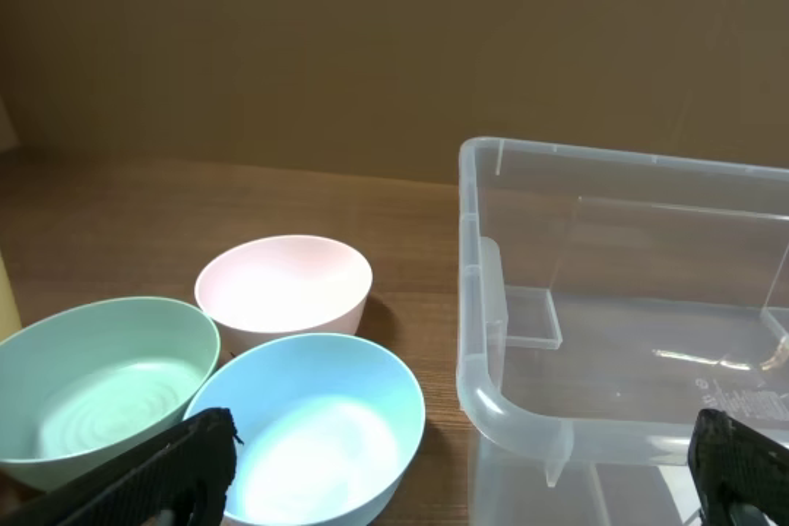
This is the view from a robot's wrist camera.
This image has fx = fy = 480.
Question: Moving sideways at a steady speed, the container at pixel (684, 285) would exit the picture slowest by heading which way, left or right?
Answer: left

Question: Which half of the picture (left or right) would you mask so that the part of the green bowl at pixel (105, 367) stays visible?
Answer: right

